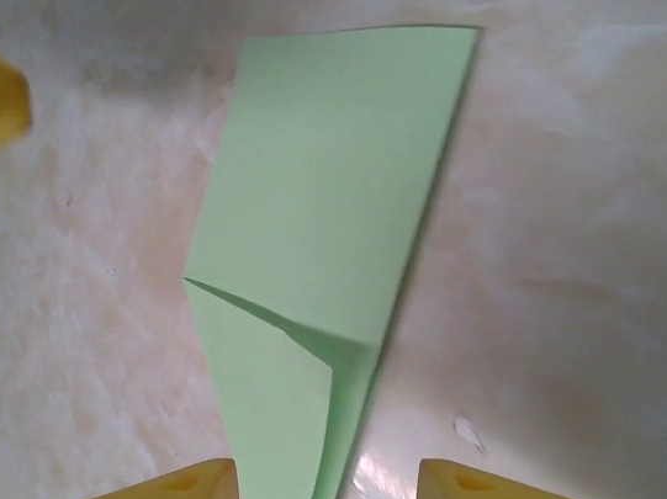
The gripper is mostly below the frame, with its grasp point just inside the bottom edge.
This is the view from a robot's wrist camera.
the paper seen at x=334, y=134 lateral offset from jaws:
0.3 centimeters to the right.
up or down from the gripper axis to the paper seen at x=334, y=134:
Up.
